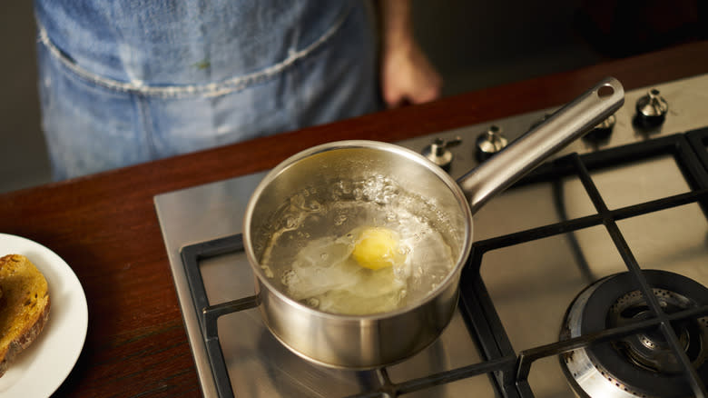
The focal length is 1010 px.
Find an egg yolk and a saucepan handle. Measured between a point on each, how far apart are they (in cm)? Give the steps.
Egg yolk: pixel (377, 248), depth ≈ 75.6 cm
Saucepan handle: pixel (541, 143), depth ≈ 75.1 cm
Offset in the image plane ≈ 14.6 cm
Depth offset = 75.6 - 75.1 = 0.5 cm
Total distance = √(offset in the image plane² + depth offset²) = √(14.6² + 0.5²) = 14.6 cm
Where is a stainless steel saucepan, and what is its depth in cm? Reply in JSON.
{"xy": [382, 193], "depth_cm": 79.5}
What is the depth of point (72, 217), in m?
0.885
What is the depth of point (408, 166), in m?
0.766
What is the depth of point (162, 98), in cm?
106.3
